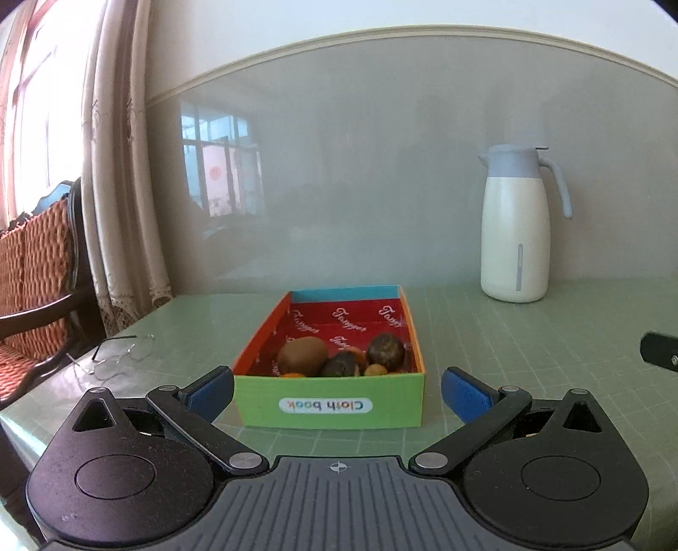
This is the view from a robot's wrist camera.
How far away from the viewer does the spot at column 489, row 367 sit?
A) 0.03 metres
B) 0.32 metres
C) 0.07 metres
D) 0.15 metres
B
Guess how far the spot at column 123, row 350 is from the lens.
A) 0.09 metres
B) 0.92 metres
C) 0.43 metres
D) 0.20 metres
C
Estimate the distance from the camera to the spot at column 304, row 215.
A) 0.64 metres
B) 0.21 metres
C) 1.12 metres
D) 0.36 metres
A
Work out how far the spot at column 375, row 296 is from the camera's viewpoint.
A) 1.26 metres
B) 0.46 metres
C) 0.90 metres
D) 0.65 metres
B
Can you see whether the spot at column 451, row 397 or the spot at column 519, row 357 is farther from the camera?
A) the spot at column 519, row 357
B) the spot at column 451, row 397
A
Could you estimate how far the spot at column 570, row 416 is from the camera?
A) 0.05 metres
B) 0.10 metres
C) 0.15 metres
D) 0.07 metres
D
